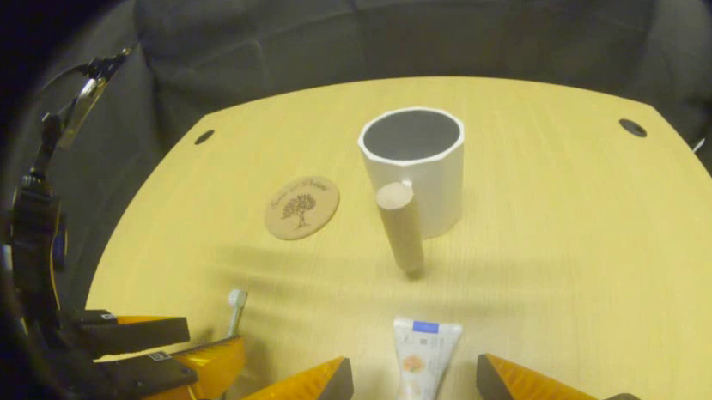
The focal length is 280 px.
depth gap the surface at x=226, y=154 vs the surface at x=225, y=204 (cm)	10.5
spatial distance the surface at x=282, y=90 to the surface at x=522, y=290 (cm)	77.5
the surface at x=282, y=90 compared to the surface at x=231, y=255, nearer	surface at x=231, y=255
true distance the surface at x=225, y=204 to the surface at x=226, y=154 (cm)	15.4
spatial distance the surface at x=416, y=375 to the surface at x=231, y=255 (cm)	24.0
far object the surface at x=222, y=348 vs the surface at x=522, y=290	surface at x=522, y=290
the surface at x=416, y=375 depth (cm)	12.7
